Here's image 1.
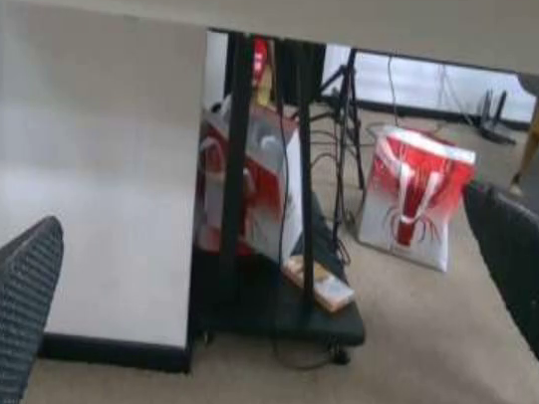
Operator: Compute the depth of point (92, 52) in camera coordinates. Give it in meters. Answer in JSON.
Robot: {"answer_m": 0.84}
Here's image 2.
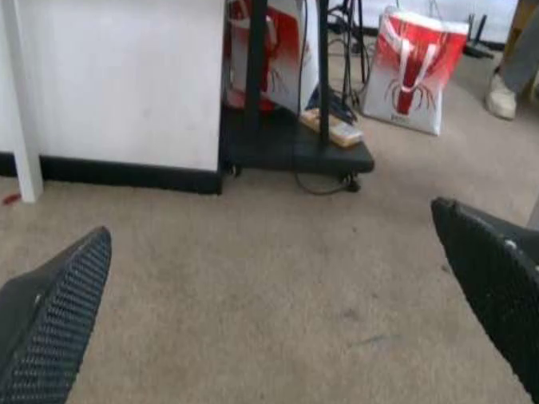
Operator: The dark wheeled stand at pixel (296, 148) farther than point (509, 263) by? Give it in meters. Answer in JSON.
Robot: {"answer_m": 0.97}
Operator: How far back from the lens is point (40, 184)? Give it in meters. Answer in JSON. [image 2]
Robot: {"answer_m": 0.87}
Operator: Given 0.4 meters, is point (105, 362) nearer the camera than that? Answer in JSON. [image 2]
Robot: {"answer": false}
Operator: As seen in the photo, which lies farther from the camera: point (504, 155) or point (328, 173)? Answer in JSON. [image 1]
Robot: {"answer": "point (504, 155)"}
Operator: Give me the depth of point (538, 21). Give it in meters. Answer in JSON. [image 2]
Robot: {"answer_m": 1.66}
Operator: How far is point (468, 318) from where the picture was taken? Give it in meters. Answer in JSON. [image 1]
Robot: {"answer_m": 1.45}
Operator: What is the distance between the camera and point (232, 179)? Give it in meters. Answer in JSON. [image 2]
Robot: {"answer_m": 1.04}
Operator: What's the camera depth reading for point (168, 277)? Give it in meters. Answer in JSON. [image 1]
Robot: {"answer_m": 1.00}
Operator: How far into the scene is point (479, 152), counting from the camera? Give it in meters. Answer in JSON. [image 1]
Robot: {"answer_m": 2.80}
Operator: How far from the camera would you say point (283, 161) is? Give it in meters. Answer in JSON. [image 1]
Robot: {"answer_m": 1.11}
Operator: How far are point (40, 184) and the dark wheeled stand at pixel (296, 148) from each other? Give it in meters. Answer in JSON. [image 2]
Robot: {"answer_m": 0.64}
